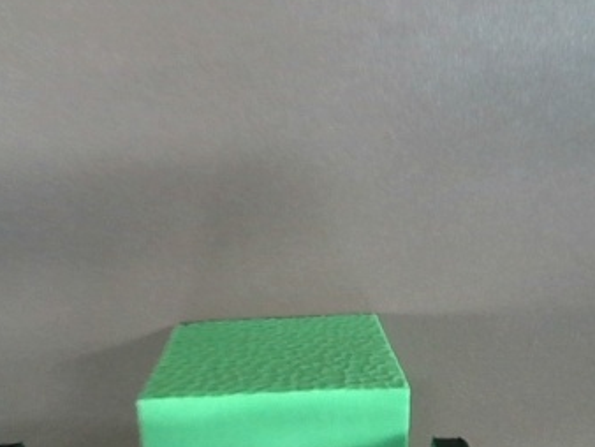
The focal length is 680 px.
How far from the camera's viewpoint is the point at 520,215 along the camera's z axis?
8.04 inches

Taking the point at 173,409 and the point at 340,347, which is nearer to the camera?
the point at 173,409

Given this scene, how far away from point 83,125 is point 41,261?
0.04 meters

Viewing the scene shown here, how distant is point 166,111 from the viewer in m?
0.20

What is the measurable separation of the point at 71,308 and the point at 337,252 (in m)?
0.08

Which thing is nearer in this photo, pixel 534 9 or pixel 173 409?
pixel 173 409

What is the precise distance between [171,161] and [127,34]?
3.9 centimetres

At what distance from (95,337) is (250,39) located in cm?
10.1

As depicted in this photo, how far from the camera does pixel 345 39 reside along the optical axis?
196 mm

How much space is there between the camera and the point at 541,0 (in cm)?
19.5

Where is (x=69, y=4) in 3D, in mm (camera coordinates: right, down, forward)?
(-66, -64, 193)

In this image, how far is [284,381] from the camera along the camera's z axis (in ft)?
0.51

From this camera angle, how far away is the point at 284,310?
207mm

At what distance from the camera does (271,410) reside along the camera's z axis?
15.0cm

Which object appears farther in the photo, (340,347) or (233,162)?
(233,162)

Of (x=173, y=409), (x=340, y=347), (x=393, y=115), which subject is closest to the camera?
(x=173, y=409)

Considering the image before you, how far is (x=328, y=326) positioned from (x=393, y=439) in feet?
0.17

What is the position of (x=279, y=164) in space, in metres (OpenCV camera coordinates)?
(-0.006, -0.017, 0.201)

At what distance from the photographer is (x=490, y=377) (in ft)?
0.69

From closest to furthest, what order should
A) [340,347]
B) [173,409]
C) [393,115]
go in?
[173,409] < [340,347] < [393,115]

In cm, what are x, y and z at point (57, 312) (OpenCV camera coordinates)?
(-7.3, 2.7, 20.6)

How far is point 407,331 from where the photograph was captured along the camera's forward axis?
0.21m
